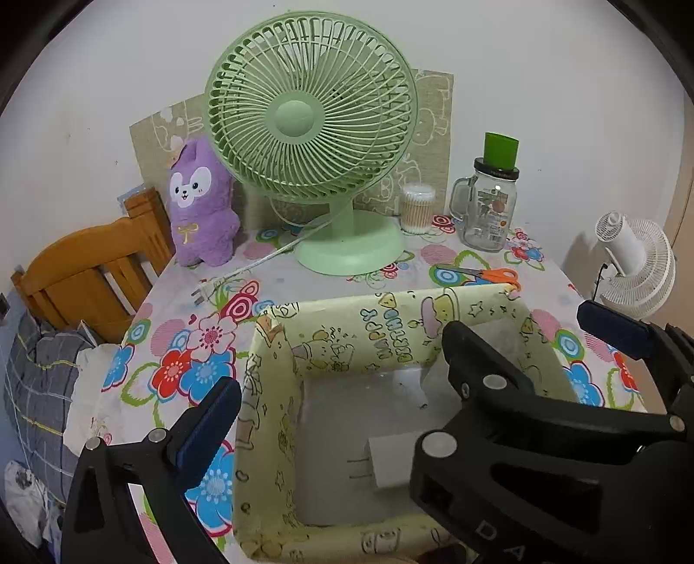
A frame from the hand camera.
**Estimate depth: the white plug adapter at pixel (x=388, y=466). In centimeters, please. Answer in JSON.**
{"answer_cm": 15.7}

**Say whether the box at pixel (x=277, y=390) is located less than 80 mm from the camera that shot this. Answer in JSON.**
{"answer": false}

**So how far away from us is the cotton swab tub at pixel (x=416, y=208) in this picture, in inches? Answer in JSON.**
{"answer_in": 15.8}

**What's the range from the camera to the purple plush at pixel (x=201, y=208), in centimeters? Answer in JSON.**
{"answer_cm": 34.7}

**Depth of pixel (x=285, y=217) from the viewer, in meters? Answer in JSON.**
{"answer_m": 0.470}

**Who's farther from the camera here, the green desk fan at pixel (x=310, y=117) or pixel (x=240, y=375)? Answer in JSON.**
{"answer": "pixel (x=240, y=375)"}

